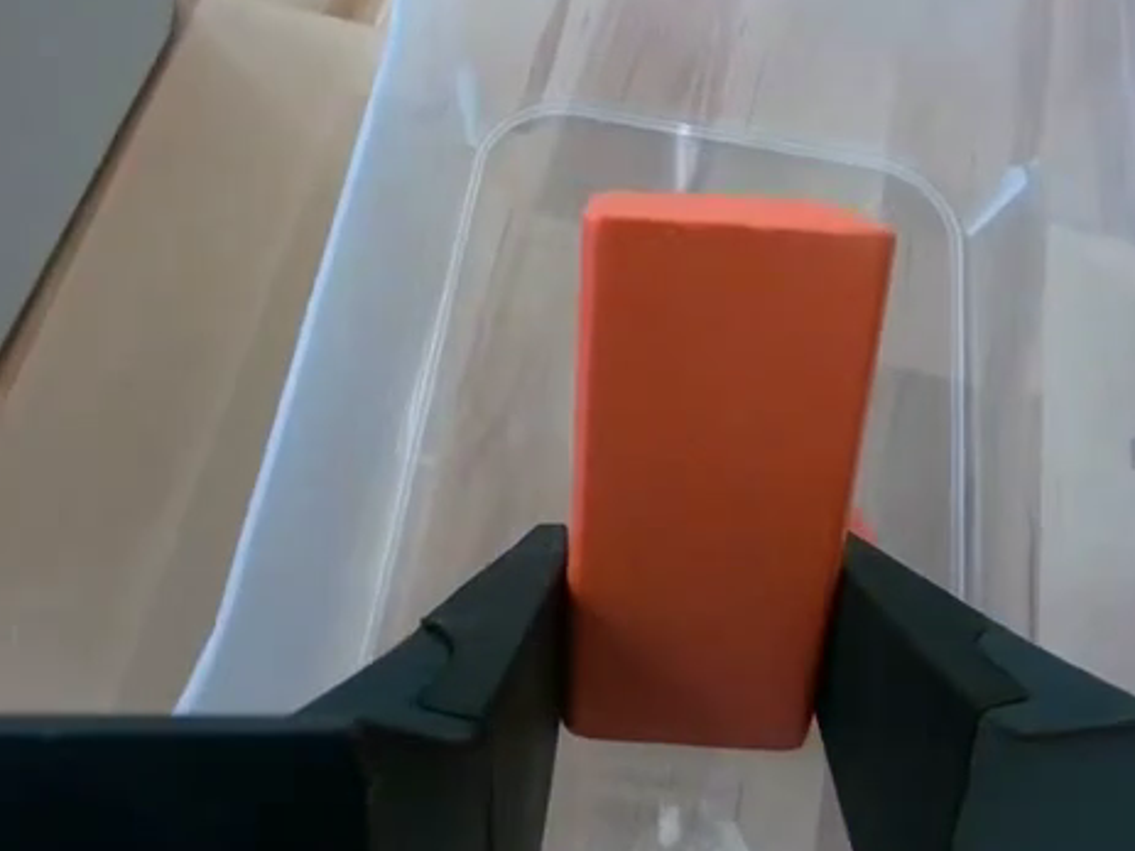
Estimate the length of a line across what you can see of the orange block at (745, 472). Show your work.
Real size ≈ 2.9 cm
Opposite edges: (573, 462), (852, 479)
Size in the image = √((852 − 573)² + (479 − 462)²) = 280 px
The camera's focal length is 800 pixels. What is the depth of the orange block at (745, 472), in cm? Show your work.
Depth = focal length × real size ÷ size in the image = 800 × 2.9 ÷ 280 = 8.3 cm
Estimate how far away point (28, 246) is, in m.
0.163
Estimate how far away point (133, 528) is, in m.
0.157
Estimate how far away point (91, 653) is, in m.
0.149
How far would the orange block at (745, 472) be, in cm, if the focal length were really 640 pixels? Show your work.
Depth = focal length × real size ÷ size in the image = 640 × 2.9 ÷ 280 = 6.6 cm
